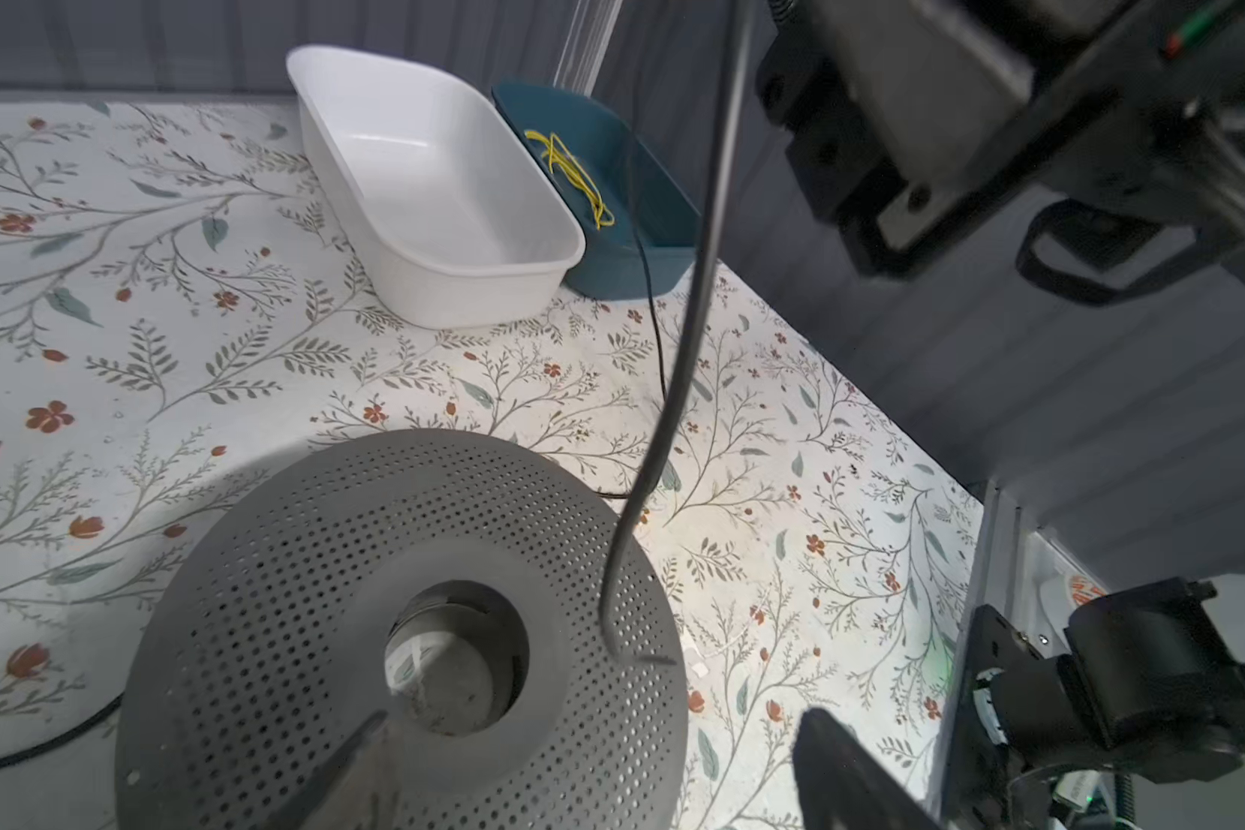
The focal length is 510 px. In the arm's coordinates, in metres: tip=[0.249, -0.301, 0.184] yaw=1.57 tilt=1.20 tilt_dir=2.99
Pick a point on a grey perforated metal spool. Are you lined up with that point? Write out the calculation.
Grey perforated metal spool: at (538, 804)
Spot straight below the gripper: (475, 817)
Gap right in the picture: about 0.021 m
Gap up in the picture: about 0.004 m
Picture right, in the arm's axes = (cos(yaw), sin(yaw)) = (cos(1.57), sin(1.57)) = (0.001, 1.000)
Picture up, in the arm's axes = (-sin(yaw), cos(yaw)) = (-1.000, 0.001)
Move = gap right * picture right + gap up * picture up = 0.021 * (0.001, 1.000) + 0.004 * (-1.000, 0.001) = (-0.004, 0.021) m
Target = tip + move = (0.249, -0.301) + (-0.004, 0.021) = (0.245, -0.280) m
Distance to move = sqrt((-0.004)^2 + 0.021^2) = 0.021 m
Lined up (within 0.02 m)? 0.021 >= 0.02, so no
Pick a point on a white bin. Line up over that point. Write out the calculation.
White bin: at (458, 222)
Spot straight below the gripper: (475, 817)
Gap right in the picture: about -0.067 m
Gap up in the picture: about 0.411 m
Picture right, in the arm's axes = (cos(yaw), sin(yaw)) = (cos(1.57), sin(1.57)) = (0.001, 1.000)
Picture up, in the arm's axes = (-sin(yaw), cos(yaw)) = (-1.000, 0.001)
Move = gap right * picture right + gap up * picture up = -0.067 * (0.001, 1.000) + 0.411 * (-1.000, 0.001) = (-0.411, -0.067) m
Target = tip + move = (0.249, -0.301) + (-0.411, -0.067) = (-0.162, -0.368) m
Distance to move = sqrt((-0.411)^2 + (-0.067)^2) = 0.416 m
Lined up already (within 0.02 m)? 0.416 >= 0.02, so no
